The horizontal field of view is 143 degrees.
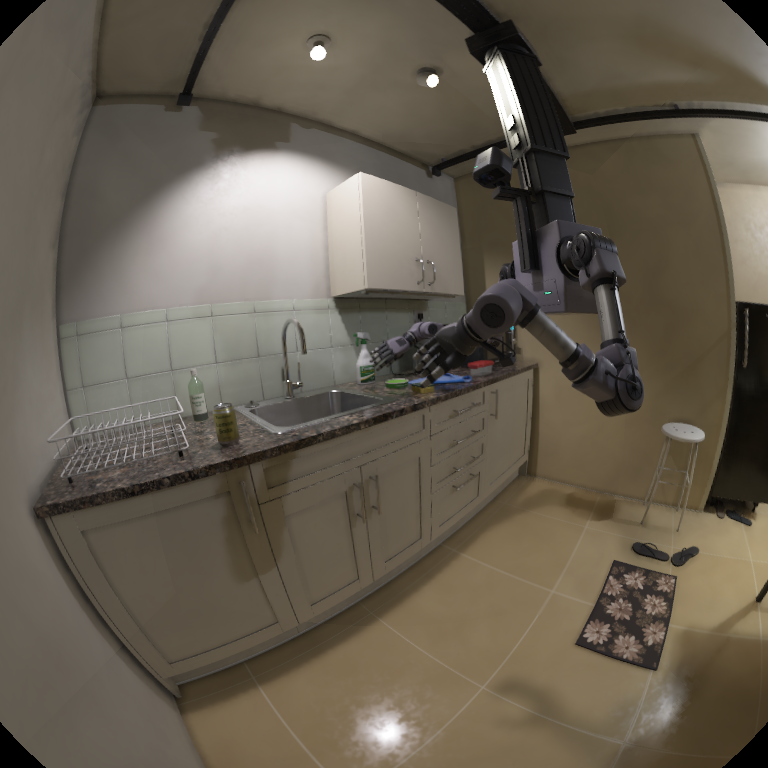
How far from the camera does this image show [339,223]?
1.409m

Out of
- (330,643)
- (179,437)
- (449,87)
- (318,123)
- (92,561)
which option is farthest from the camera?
(318,123)

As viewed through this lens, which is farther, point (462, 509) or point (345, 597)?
point (462, 509)

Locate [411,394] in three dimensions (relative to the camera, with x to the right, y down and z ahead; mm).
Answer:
(116, 44, 1301)

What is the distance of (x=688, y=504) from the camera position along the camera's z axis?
4.049 feet

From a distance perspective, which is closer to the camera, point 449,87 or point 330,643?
point 330,643

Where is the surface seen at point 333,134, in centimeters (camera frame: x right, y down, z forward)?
(-30.3, -149.7, 141.0)

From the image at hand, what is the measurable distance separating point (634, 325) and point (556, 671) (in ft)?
6.220

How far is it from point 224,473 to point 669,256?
2431 mm

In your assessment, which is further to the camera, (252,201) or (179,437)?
(252,201)

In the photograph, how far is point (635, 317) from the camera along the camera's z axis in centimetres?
145.4

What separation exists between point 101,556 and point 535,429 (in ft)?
8.252

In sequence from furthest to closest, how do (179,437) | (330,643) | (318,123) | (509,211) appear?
(509,211) > (318,123) > (330,643) > (179,437)

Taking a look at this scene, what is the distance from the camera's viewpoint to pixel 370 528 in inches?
43.31

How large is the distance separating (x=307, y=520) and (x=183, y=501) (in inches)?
16.15

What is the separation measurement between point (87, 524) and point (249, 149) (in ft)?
5.417

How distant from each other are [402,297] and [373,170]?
874 millimetres

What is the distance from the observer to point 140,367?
3.159 feet

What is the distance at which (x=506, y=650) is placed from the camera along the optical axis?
2.673 feet

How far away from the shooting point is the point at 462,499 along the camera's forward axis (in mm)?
1561

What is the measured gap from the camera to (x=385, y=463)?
3.679 ft

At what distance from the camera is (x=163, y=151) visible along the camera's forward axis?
84.1 centimetres

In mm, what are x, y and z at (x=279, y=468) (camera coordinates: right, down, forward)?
(-304, 246, 840)
